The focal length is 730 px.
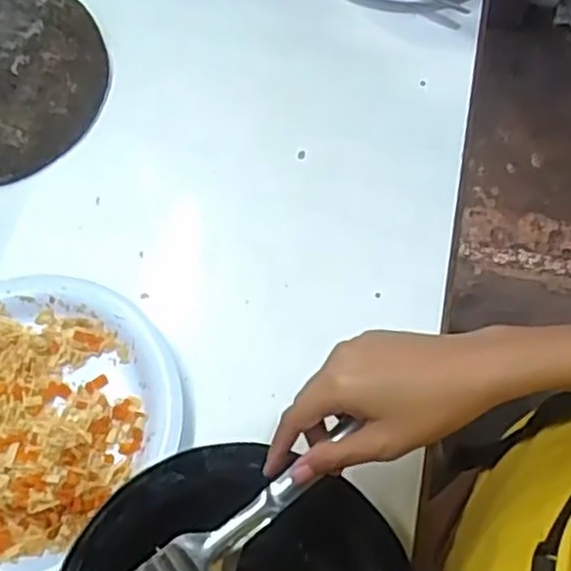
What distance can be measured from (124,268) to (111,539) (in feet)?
0.695

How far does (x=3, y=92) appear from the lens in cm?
59.8

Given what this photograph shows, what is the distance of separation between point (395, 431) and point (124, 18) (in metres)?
0.508

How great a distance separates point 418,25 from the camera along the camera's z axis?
2.302 ft

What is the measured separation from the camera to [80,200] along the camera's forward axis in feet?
2.036

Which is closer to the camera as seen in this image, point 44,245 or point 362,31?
point 44,245

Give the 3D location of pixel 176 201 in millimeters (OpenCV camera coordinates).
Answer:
(-93, -71, 621)

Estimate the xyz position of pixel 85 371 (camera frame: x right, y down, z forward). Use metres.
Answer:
(-0.151, 0.065, 0.554)

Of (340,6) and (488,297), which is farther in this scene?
(488,297)

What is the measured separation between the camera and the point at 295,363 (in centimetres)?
56.5

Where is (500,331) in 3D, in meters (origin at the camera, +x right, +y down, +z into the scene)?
(0.120, 0.026, 0.415)

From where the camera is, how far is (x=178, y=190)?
24.61 inches

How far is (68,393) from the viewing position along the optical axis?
1.789ft

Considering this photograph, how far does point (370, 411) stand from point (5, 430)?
0.902 feet

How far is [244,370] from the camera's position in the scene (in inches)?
22.08

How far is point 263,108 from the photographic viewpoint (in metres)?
0.658

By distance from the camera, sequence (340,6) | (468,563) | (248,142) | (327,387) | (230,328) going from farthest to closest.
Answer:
1. (340,6)
2. (248,142)
3. (230,328)
4. (468,563)
5. (327,387)

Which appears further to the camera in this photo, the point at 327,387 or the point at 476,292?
the point at 476,292

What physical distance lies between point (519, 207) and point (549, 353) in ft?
4.312

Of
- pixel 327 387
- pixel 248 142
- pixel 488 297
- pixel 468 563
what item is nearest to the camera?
pixel 327 387

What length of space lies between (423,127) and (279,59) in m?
0.148

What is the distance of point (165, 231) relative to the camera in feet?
1.995

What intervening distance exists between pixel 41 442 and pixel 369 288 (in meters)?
0.273
